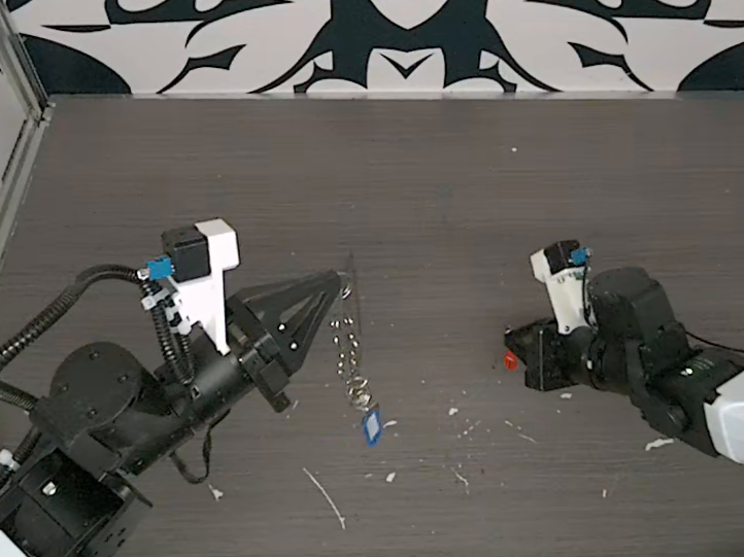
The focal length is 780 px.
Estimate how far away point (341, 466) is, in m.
0.868
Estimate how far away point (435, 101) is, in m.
1.263
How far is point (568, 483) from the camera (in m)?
0.861
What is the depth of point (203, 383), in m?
0.564
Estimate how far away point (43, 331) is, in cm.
43.8
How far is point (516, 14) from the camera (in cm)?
116.6
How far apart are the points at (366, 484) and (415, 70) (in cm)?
63.7
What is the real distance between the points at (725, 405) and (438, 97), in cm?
75.7
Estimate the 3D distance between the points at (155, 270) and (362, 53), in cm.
73.1
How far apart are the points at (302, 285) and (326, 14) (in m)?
0.644
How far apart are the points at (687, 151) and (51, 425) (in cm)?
101.2
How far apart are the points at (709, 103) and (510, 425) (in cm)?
65.5
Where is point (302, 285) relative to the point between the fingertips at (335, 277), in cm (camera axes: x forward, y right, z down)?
-2.2, -2.4, 0.4
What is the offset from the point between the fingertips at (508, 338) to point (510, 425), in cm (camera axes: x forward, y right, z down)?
2.1, 0.6, 10.5
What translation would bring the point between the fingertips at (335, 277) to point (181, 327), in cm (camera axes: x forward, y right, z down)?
-7.0, -10.6, 2.7
